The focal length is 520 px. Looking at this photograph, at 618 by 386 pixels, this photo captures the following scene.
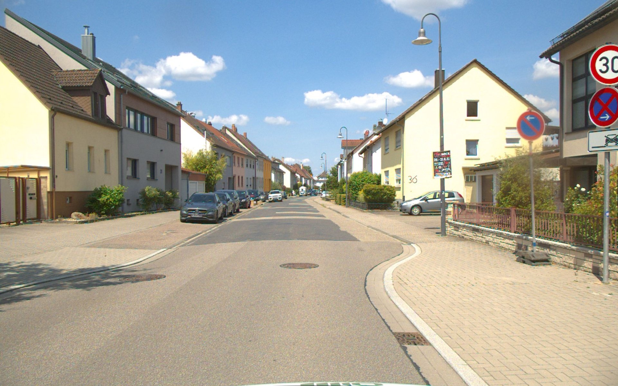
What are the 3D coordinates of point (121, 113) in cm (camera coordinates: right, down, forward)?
(-1251, -475, 3370)

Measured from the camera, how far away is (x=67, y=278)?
9.90m

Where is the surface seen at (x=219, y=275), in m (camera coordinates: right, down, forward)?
(-1.79, 1.53, 9.80)

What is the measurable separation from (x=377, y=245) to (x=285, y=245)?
8.50ft

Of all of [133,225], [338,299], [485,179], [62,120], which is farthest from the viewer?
[485,179]

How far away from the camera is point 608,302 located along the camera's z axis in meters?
6.95

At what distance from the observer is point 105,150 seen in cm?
3123

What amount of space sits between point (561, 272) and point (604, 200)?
1652 mm

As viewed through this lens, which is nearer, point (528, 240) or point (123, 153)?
point (528, 240)

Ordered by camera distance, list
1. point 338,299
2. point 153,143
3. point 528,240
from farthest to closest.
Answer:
point 153,143
point 528,240
point 338,299

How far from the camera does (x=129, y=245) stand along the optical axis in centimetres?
1575

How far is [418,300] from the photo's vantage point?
7355 millimetres

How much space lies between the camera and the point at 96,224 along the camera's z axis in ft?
80.1

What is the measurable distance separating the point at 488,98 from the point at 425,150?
232 inches

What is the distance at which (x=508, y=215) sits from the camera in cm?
1308

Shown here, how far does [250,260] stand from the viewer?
1189 centimetres

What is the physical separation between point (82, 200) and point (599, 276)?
25901mm

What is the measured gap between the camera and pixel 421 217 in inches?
1144

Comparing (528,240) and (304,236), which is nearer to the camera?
(528,240)

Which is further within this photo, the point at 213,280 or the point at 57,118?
the point at 57,118

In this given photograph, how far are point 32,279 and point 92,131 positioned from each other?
21394mm

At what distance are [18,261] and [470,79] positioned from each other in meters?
33.1

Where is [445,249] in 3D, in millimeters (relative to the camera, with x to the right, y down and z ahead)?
(3476, 1497, 13709)
